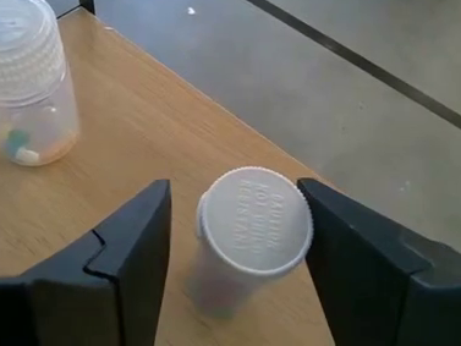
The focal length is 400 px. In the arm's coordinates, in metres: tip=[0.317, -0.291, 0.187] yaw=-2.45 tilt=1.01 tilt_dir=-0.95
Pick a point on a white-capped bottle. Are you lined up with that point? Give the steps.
White-capped bottle: at (254, 223)
Spot straight below the gripper: (240, 192)
Error right in the picture ≈ 0.000 m
Error up in the picture ≈ -0.014 m
Picture right, in the arm's axes = (cos(yaw), sin(yaw)) = (cos(-2.45), sin(-2.45)) = (-0.770, -0.638)
Picture up, in the arm's axes = (-sin(yaw), cos(yaw)) = (0.638, -0.770)
Move = error right · picture right + error up · picture up = 0.000 · (-0.770, -0.638) + (-0.014) · (0.638, -0.770) = (-0.009, 0.011) m
New position = tip + move = (0.317, -0.291) + (-0.009, 0.011) = (0.308, -0.280) m
Length of the move = √((-0.009)² + 0.011²) = 0.014 m
Lined up (within 0.02 m)? 0.014 < 0.02, so yes
